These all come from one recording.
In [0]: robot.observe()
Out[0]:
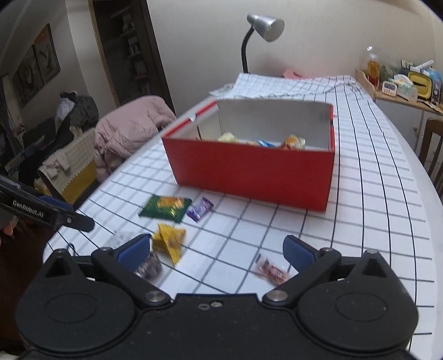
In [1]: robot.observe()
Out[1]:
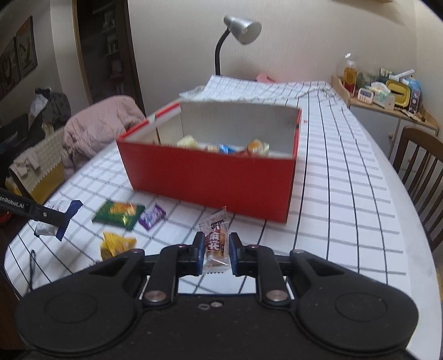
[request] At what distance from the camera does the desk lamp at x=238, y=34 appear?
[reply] In camera coordinates, the desk lamp at x=238, y=34 has a depth of 713 mm.
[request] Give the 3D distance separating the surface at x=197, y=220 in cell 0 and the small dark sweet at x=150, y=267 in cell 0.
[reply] In the real scene, the surface at x=197, y=220 in cell 0 and the small dark sweet at x=150, y=267 in cell 0 are separated by 111 mm, point to point.
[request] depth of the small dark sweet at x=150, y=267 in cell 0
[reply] From the lens, the small dark sweet at x=150, y=267 in cell 0 is about 237 mm away.
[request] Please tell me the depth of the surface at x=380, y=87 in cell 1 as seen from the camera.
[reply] The depth of the surface at x=380, y=87 in cell 1 is 673 mm.
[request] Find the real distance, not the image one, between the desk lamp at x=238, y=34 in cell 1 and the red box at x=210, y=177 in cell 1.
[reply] The distance separating the desk lamp at x=238, y=34 in cell 1 and the red box at x=210, y=177 in cell 1 is roughly 799 mm.
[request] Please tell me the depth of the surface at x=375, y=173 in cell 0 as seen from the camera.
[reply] The surface at x=375, y=173 in cell 0 has a depth from the camera of 324 mm.
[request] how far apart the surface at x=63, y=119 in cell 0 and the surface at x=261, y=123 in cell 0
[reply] The straight-line distance between the surface at x=63, y=119 in cell 0 and the surface at x=261, y=123 in cell 0 is 2121 mm.
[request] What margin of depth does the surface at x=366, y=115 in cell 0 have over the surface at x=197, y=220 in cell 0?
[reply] From the viewpoint, the surface at x=366, y=115 in cell 0 is farther than the surface at x=197, y=220 in cell 0 by approximately 214 mm.
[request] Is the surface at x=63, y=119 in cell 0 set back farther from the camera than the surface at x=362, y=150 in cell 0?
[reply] yep
